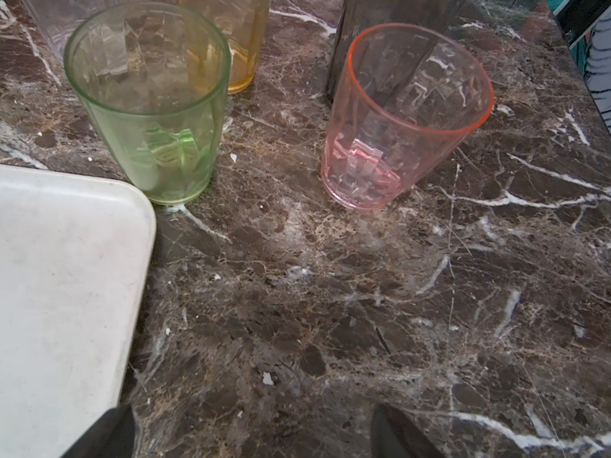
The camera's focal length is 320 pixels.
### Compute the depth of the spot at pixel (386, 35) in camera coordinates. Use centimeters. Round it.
About 21 cm

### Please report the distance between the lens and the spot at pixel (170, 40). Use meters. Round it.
About 0.19 m

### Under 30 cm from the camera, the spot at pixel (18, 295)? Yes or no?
Yes

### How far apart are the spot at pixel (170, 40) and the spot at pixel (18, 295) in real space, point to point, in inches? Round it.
About 7 in

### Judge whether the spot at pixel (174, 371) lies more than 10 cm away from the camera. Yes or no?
Yes

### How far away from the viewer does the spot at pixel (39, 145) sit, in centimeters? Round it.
About 21 cm

